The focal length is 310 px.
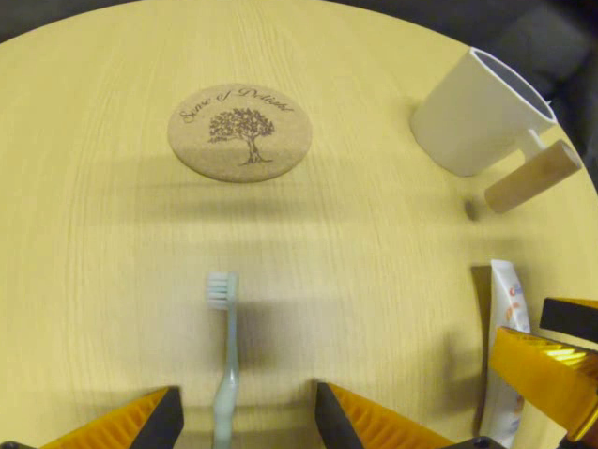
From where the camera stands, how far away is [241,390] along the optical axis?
13.7cm

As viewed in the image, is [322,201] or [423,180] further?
[423,180]

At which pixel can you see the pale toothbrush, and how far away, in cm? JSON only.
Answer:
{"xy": [224, 414], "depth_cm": 12.5}

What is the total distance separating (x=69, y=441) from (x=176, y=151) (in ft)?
0.63

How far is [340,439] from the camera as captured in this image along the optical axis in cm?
9.1

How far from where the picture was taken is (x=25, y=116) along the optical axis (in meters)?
0.17

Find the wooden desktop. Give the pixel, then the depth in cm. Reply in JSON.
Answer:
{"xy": [22, 237], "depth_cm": 13.5}

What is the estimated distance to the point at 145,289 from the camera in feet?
0.48

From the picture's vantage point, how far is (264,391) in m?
0.14

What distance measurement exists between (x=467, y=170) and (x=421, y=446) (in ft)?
0.75

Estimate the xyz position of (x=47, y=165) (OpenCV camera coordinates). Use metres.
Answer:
(-0.175, -0.059, 0.157)

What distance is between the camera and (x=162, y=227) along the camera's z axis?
0.16 meters

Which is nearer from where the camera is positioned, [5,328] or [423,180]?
[5,328]

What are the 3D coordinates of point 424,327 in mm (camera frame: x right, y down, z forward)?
(87, 72, 177)

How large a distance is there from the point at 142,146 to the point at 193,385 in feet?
0.57

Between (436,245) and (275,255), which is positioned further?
(436,245)

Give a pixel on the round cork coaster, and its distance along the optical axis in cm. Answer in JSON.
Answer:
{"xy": [239, 133], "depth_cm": 19.3}

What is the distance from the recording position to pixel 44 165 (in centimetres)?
15.6

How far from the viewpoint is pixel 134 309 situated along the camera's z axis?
0.457ft

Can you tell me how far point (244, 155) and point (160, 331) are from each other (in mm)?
132
